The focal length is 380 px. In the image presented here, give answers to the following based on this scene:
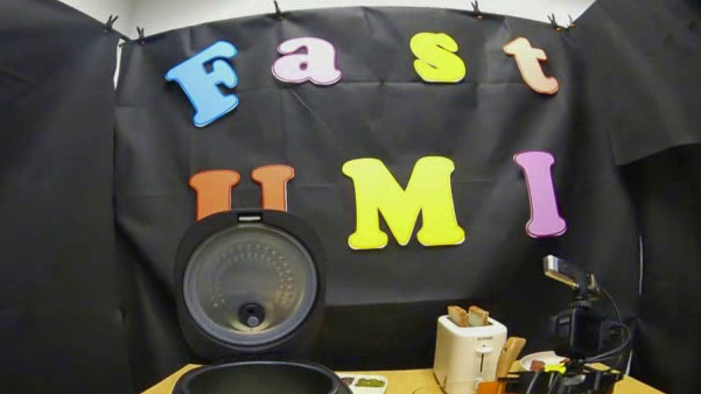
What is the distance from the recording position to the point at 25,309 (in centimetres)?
63.3

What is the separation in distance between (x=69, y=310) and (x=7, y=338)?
216 millimetres

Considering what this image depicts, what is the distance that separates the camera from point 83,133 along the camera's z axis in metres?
0.943

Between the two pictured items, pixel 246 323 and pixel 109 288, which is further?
pixel 109 288

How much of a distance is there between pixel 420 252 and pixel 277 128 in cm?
61.7

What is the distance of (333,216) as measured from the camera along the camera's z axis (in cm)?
109.6

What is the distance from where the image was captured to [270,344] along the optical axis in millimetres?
497

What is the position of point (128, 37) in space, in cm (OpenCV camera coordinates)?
(-82.9, -80.6, 122.3)

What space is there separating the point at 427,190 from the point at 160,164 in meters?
0.851

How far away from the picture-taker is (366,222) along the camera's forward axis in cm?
109.8

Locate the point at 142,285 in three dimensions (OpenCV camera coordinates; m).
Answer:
(-0.637, 0.304, 0.990)

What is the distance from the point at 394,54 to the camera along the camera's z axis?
1.270m

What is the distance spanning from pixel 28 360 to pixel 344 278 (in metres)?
0.933

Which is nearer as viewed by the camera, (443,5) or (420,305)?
(420,305)

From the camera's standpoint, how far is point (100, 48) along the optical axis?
105.9 centimetres

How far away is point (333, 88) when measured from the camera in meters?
1.218

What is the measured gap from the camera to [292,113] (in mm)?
1185

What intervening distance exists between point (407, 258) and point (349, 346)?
334 millimetres

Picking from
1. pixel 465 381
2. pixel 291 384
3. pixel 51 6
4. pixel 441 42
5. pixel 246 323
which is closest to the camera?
pixel 291 384

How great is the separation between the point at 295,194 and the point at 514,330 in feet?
2.783

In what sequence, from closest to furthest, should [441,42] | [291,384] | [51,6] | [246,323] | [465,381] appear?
[291,384] → [246,323] → [465,381] → [51,6] → [441,42]

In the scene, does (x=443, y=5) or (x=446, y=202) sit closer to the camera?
(x=446, y=202)

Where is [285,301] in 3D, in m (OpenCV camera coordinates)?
(-0.093, 0.174, 0.522)
